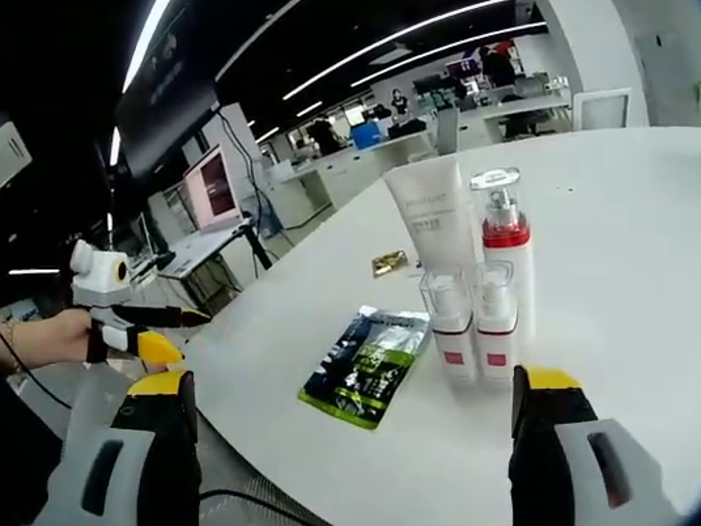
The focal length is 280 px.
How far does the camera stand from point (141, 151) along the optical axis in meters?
0.694

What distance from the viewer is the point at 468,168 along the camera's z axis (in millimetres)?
794

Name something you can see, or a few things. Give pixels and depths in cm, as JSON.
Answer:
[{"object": "sachet", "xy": [368, 365], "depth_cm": 29.3}, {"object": "tube", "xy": [434, 215], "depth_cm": 20.2}]

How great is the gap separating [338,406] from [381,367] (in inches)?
2.49

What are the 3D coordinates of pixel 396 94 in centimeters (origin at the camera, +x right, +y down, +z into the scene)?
(88.9, -321.5, 454.7)

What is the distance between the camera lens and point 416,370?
0.867 ft

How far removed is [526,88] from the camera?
2.570 meters

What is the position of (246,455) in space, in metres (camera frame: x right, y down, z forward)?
(-0.114, 0.215, 0.235)

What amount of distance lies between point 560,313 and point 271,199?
3926mm

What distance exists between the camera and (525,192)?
19.05 inches

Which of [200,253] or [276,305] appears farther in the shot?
[200,253]

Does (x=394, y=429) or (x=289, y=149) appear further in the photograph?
(x=289, y=149)

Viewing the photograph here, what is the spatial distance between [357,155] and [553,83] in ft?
12.554

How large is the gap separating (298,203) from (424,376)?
3.849 m

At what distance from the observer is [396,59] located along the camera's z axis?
4.231 metres

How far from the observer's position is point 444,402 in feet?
0.714

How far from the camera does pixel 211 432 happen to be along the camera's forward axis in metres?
0.284

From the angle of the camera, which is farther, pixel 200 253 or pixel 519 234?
pixel 200 253
